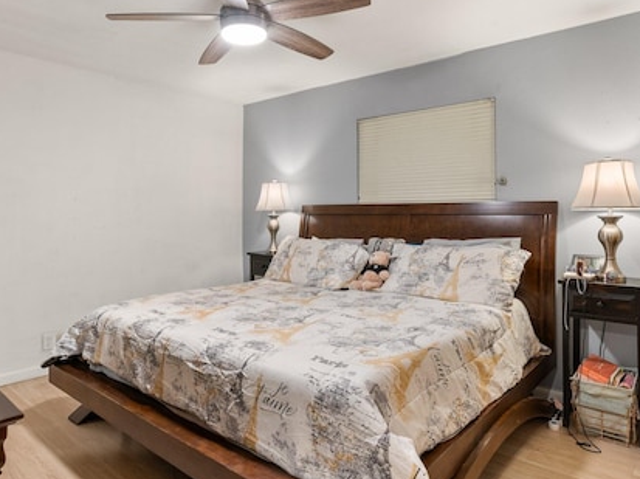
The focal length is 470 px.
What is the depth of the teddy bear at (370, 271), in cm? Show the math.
Edges: (388, 252), (358, 290)
Physical size ≈ 34.3 cm
Size in pixels = √((388 − 358)² + (290 − 252)²) = 48 px
Distance = focal length × physical size ÷ size in pixels = 470 × 34.3 ÷ 48 = 335.9 cm
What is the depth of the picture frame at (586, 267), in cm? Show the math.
Edges: (567, 266), (602, 266)
Physical size ≈ 21.6 cm
Size in pixels = 602 − 567 = 35 px
Distance = focal length × physical size ÷ size in pixels = 470 × 21.6 ÷ 35 = 290.1 cm
